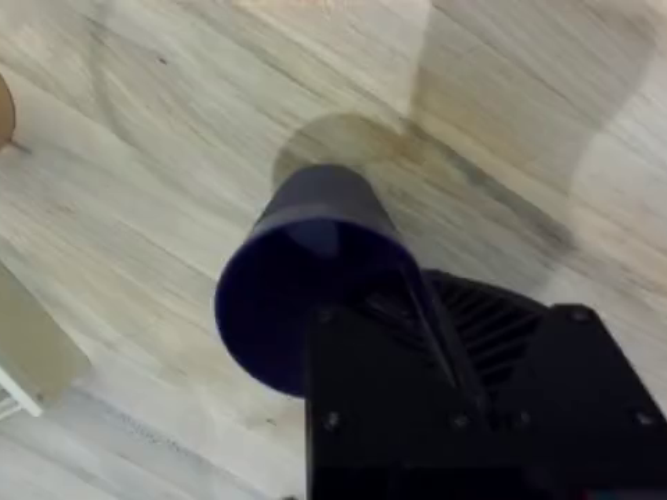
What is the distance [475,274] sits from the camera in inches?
10.96

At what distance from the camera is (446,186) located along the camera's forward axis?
260 mm

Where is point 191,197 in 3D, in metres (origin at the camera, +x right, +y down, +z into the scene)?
(-0.079, -0.029, 0.275)

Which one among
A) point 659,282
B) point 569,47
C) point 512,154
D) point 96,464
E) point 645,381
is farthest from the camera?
point 96,464

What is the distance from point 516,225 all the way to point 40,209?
266 mm

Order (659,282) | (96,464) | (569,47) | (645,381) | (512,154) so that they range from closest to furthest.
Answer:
(569,47) < (512,154) < (659,282) < (645,381) < (96,464)

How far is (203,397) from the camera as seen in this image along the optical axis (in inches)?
13.24

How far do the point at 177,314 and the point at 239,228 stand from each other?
0.075 metres

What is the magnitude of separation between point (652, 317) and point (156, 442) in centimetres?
32.4

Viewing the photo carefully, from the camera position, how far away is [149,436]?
0.357 m

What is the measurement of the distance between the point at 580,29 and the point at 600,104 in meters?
0.035

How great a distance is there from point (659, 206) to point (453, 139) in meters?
0.103

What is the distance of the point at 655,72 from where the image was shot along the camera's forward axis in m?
0.231

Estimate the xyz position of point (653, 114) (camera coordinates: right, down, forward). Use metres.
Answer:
(0.142, -0.060, 0.238)

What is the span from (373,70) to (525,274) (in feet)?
0.435

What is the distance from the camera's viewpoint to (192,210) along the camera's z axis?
10.92 inches

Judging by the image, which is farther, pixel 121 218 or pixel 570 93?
pixel 121 218

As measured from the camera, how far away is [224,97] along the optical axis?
250 millimetres

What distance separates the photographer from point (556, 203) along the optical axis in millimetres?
259

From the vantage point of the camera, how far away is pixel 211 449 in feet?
1.168

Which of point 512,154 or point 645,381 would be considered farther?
point 645,381

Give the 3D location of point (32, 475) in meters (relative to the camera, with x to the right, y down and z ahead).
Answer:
(-0.243, 0.183, 0.390)

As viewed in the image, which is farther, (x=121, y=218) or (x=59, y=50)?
(x=121, y=218)
